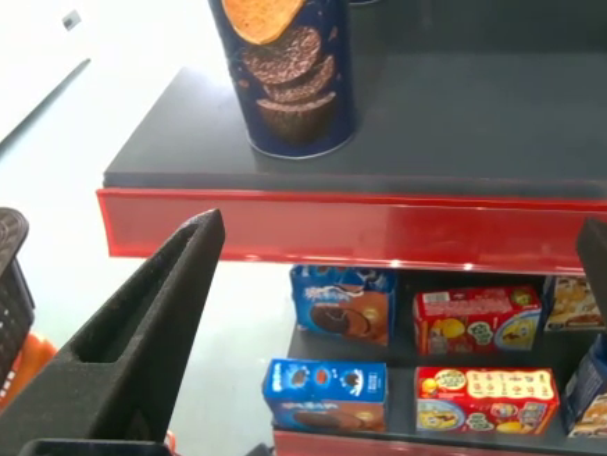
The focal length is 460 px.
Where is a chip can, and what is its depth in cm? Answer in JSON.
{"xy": [285, 35], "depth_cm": 20.4}
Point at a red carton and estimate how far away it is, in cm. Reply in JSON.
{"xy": [497, 401], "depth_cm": 47.7}
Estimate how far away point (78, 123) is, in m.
1.971
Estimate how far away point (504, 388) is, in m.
0.480
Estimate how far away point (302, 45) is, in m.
0.208
